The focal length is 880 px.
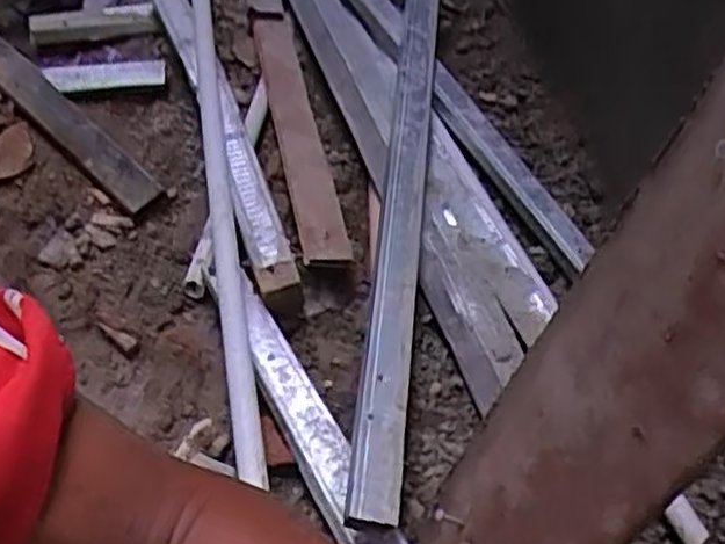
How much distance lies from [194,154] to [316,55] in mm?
139

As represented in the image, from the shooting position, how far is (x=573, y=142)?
0.726m

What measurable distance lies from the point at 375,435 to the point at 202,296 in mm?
206

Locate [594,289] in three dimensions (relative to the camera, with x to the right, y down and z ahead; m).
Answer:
(0.096, 0.007, 0.360)

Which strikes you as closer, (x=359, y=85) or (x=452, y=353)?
(x=452, y=353)

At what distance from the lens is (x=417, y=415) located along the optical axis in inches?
23.14

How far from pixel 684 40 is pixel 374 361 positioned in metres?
0.253

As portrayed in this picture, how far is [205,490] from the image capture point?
305 mm

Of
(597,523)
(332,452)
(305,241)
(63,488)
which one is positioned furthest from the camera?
(305,241)

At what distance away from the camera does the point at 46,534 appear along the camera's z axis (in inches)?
10.24

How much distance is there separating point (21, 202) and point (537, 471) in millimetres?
502

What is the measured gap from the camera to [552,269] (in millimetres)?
663

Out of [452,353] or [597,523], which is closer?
[597,523]

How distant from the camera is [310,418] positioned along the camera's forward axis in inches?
22.36

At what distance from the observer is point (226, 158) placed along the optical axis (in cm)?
69.3

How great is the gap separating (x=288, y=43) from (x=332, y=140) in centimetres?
13.1

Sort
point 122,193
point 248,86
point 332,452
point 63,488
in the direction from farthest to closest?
point 248,86
point 122,193
point 332,452
point 63,488

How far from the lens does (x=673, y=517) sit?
53.0 cm

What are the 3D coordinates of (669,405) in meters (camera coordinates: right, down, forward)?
(0.117, 0.051, 0.332)

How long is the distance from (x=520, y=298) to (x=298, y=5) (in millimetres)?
380

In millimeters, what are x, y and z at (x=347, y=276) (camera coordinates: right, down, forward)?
(-11, 3, 654)

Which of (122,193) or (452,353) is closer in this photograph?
(452,353)

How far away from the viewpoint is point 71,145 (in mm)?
744
